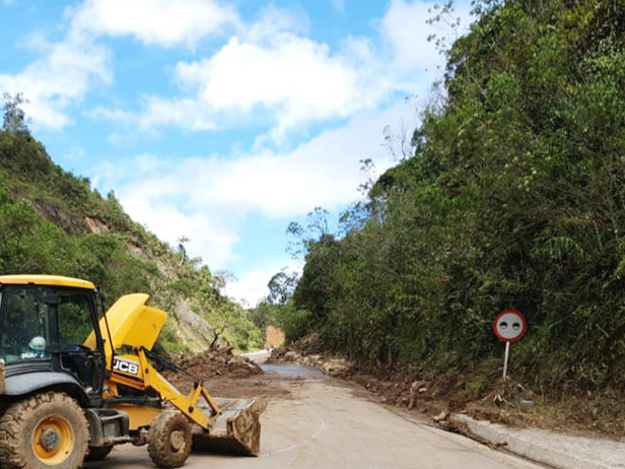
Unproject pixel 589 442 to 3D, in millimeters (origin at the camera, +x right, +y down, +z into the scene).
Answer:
(3924, 2950, 10981)

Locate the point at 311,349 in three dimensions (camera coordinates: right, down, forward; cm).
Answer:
(-8, 701, 4570)

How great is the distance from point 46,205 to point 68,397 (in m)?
40.3

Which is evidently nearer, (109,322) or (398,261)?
(109,322)

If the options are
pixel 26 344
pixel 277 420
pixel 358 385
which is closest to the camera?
pixel 26 344

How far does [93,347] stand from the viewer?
30.4ft

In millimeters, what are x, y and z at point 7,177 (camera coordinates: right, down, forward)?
(-19816, -3720, 47296)

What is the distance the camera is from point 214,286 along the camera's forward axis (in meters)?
72.3

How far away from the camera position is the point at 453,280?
20563 mm

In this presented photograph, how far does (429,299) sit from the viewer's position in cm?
2212

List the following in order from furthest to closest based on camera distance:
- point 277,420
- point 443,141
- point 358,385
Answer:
point 358,385, point 443,141, point 277,420

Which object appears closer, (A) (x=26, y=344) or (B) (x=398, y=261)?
(A) (x=26, y=344)

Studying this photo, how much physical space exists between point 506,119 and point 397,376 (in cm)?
1132

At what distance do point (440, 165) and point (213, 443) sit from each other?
1868 centimetres

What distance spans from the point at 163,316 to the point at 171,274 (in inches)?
2143

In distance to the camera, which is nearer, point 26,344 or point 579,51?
point 26,344

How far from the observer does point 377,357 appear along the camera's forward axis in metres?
29.6

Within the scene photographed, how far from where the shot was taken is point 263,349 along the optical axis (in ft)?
251

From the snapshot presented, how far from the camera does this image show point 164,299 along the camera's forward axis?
39609mm

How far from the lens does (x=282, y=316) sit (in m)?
55.9

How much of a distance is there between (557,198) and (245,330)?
206 feet

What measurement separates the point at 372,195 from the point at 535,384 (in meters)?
23.2

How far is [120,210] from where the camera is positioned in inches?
2409
